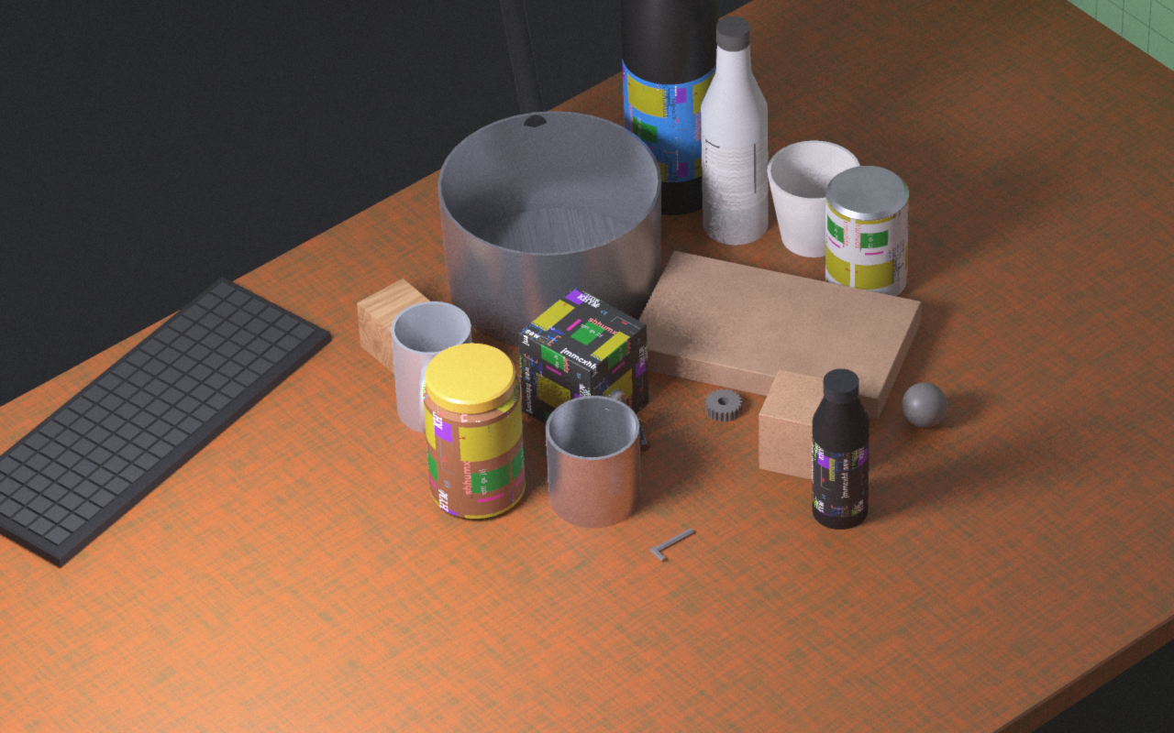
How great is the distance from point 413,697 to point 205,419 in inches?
14.89

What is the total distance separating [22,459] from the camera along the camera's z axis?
13.429 feet

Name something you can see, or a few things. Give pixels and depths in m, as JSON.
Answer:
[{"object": "hex key", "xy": [669, 543], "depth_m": 4.010}, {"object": "keyboard", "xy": [148, 417], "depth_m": 4.128}]

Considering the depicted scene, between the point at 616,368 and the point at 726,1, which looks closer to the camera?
the point at 616,368

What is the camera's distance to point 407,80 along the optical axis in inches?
216.59

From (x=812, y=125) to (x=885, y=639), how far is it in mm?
677

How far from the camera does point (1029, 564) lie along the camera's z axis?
13.068 feet

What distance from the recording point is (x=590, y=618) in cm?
395.2

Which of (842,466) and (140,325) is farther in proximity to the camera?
(140,325)

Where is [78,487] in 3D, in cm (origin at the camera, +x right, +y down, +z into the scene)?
(-44.0, 10.5, 406.4)

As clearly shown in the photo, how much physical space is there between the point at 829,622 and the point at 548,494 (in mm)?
284

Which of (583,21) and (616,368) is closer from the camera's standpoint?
(616,368)

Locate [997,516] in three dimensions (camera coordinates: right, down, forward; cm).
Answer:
(35.2, 12.9, 402.8)

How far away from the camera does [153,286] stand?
5.24m

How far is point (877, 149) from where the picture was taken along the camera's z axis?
4.39 m

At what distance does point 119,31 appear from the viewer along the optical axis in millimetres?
5586

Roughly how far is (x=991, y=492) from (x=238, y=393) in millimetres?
669

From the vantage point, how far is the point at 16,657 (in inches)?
155.09
